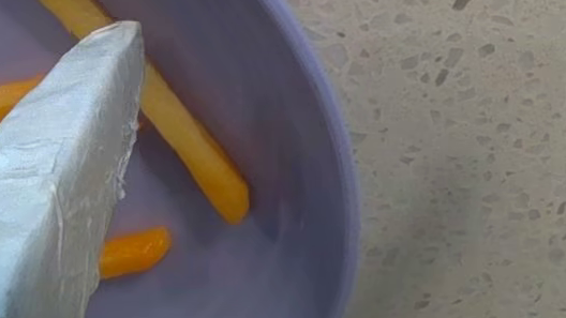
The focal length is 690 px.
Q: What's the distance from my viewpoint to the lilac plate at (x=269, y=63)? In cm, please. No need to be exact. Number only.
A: 12
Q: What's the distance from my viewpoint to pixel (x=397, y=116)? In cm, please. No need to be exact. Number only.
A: 15
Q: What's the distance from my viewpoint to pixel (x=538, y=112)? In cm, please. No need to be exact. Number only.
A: 15
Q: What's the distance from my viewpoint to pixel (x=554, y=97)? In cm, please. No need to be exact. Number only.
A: 15
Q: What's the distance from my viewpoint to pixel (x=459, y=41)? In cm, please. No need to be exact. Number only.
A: 14
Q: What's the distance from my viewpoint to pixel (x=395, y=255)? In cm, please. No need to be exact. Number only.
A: 18
